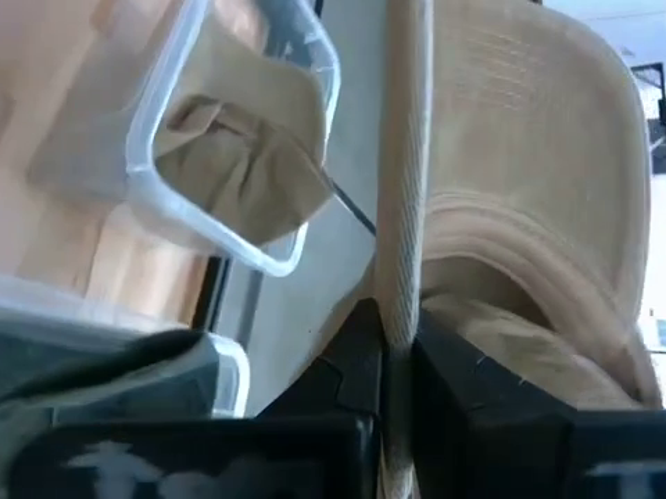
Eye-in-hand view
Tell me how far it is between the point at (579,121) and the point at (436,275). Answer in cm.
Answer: roughly 8.7 cm
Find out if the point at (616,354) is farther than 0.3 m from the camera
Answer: No.
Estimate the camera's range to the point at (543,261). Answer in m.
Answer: About 0.168 m from the camera.
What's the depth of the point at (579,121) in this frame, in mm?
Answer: About 178 mm from the camera.
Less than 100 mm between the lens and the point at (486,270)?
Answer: No.
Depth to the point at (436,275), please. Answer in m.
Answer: The depth is 0.169 m.
